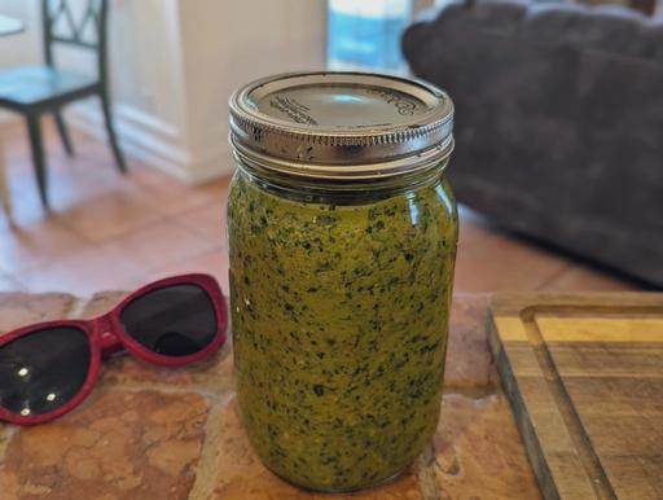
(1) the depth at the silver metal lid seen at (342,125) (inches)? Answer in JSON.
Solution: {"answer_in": 18.5}
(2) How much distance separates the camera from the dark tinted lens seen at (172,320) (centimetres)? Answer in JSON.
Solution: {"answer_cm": 56.2}
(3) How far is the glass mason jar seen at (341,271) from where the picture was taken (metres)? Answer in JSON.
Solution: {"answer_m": 0.465}
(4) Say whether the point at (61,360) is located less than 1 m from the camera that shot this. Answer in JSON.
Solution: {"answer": true}
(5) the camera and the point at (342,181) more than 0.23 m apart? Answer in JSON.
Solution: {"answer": true}
